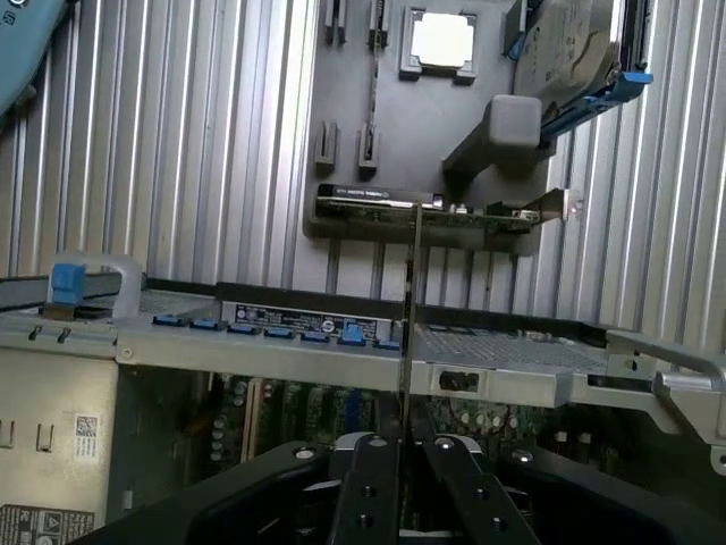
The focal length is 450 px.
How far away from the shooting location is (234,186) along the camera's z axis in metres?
0.388

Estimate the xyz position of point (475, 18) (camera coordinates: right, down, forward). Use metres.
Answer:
(0.095, -0.217, 0.370)

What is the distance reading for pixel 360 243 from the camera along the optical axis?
1.289 ft

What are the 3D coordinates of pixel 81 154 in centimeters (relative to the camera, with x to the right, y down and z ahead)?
(-24.3, -10.6, 38.2)

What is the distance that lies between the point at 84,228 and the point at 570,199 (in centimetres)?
38.4

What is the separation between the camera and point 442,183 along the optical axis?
38.3 cm

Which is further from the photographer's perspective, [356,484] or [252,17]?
[252,17]

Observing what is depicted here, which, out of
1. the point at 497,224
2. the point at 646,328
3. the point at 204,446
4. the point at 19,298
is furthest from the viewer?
the point at 646,328

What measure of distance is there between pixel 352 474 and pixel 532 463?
4.0cm

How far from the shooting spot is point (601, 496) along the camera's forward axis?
0.084 meters

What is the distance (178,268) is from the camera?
0.388m

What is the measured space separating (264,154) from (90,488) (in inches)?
10.79

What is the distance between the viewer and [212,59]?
0.384 metres

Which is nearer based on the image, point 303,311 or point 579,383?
point 579,383

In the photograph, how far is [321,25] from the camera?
1.246ft

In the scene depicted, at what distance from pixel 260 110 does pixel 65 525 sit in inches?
12.68

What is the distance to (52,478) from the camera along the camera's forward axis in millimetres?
227

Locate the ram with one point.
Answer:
[408, 295]
